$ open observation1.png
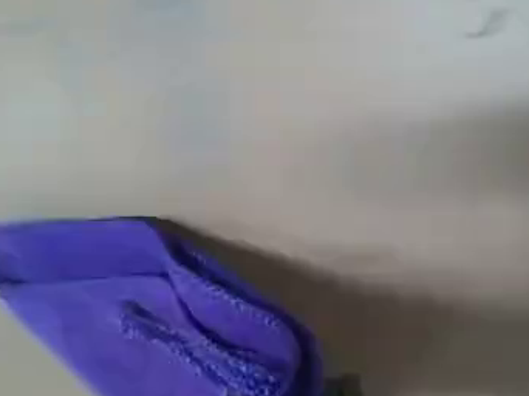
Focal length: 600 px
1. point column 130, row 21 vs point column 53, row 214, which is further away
Point column 53, row 214 is the farther one.
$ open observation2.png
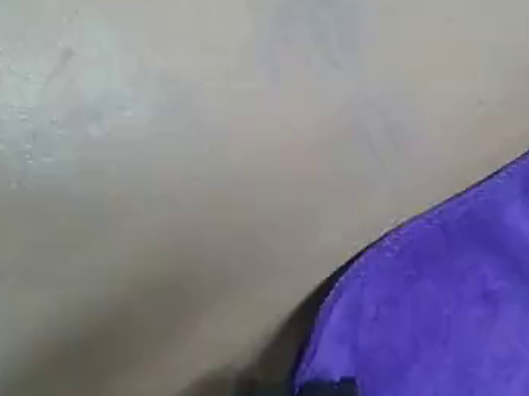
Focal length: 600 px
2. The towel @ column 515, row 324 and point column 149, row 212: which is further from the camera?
The towel @ column 515, row 324 lies farther out.
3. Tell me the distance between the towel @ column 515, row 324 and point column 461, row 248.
Straight line: 4.2 cm.
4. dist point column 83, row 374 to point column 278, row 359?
About 6.2 cm, straight-line.
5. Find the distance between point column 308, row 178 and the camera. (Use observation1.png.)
It's roughly 23.5 cm from the lens.
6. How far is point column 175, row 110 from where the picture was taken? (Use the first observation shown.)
The depth is 25.7 cm.
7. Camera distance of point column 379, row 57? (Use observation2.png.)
About 21.6 cm from the camera.
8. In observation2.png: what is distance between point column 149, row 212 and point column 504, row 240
I'd say 13.6 cm.
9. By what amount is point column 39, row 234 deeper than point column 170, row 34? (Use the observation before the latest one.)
It's 4.8 cm deeper.
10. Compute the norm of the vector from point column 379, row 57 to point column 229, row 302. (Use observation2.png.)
Estimated: 10.2 cm.
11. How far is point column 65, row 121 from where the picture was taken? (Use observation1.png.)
Roughly 28.6 cm from the viewpoint.
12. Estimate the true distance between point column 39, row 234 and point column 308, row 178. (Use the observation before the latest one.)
~14.2 cm
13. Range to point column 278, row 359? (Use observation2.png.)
Its depth is about 20.5 cm.
